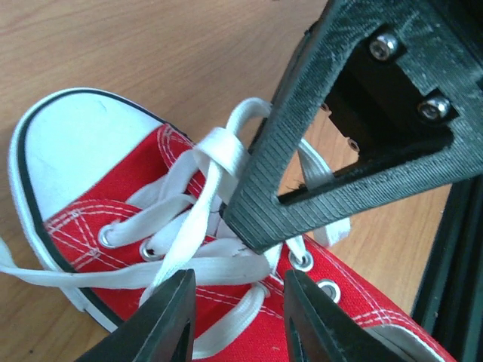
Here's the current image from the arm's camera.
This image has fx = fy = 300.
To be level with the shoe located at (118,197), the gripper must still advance 1.4in.
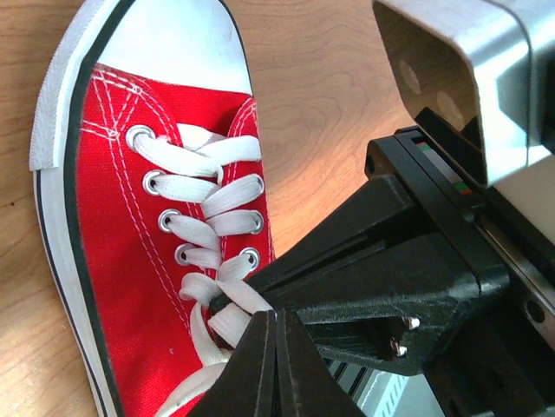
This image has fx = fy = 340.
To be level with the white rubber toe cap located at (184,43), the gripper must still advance 2.6in.
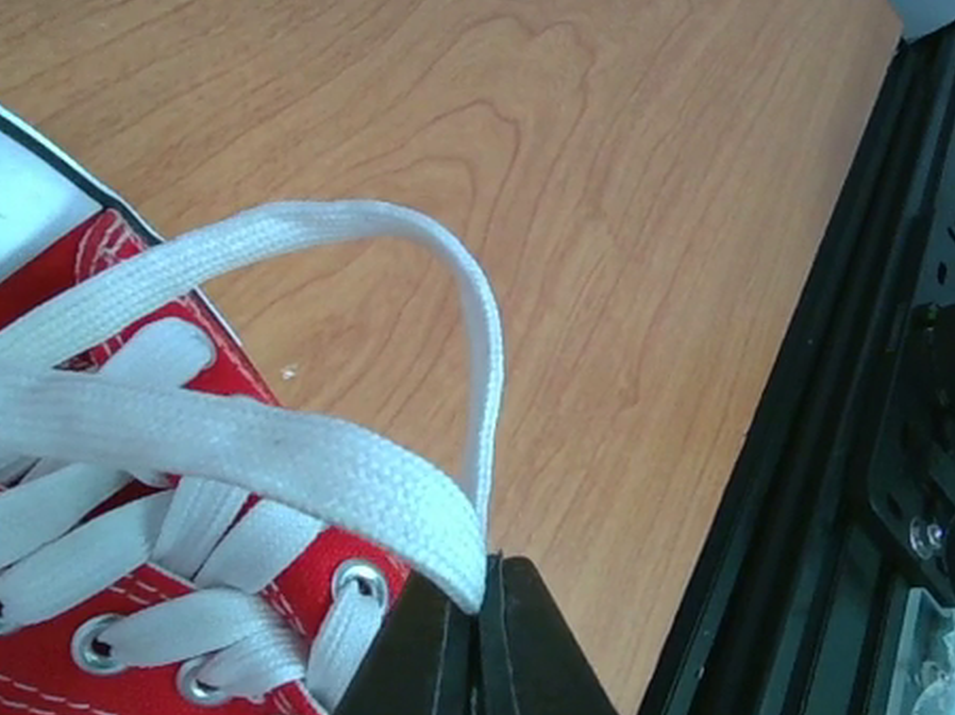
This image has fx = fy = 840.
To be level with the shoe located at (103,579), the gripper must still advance 0.7in.
